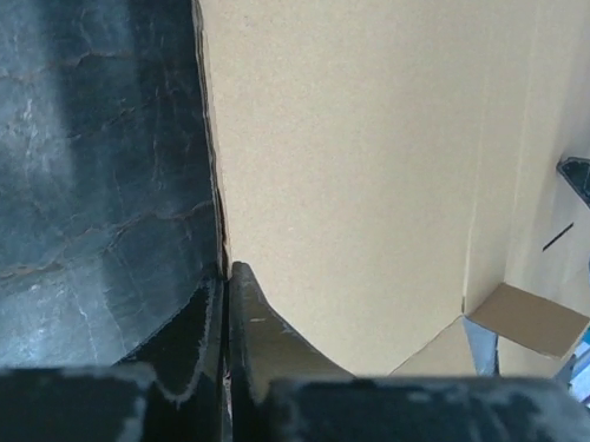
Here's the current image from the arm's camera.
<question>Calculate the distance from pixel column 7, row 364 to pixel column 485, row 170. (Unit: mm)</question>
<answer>280 mm</answer>
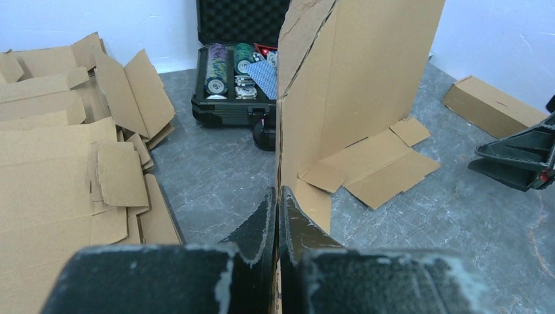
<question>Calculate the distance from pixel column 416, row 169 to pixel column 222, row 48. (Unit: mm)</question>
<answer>428 mm</answer>
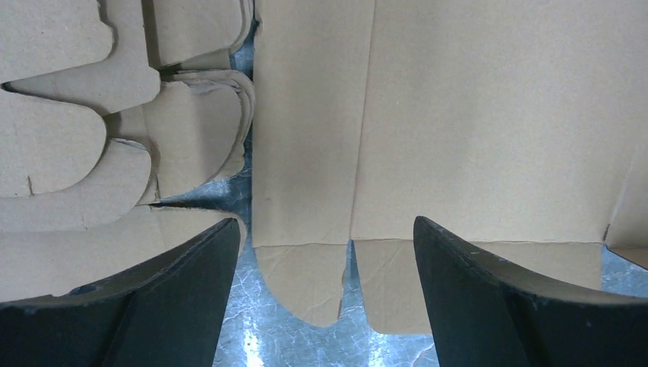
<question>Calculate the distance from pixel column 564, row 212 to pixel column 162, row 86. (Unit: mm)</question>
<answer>251 mm</answer>
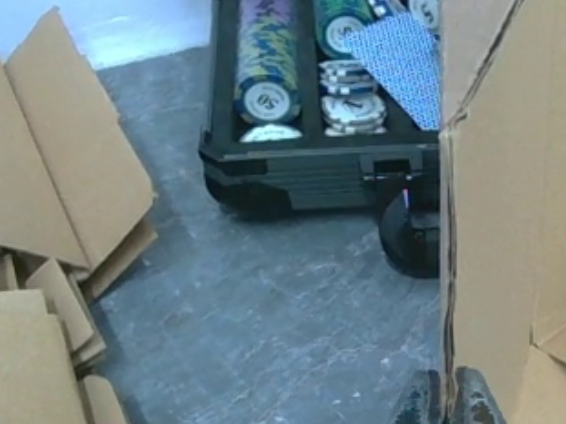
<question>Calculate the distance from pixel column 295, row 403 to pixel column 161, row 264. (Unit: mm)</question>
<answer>127 mm</answer>
